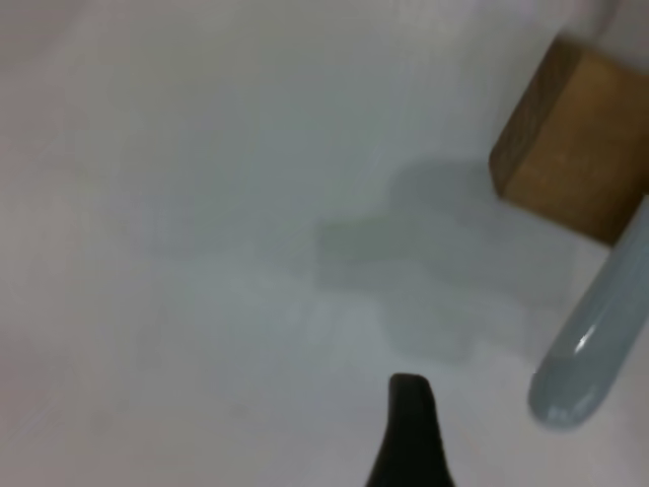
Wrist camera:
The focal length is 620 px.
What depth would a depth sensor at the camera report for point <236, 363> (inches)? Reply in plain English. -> It's about 7.8 inches away.
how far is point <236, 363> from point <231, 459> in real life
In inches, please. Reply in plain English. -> ~1.5 inches
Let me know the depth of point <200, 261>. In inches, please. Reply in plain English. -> Roughly 7.3 inches from the viewpoint.
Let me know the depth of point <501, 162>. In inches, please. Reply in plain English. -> I'd estimate 5.6 inches.
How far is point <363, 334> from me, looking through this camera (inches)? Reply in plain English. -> Its depth is about 7.3 inches.
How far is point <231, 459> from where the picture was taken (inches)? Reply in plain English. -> About 8.4 inches.
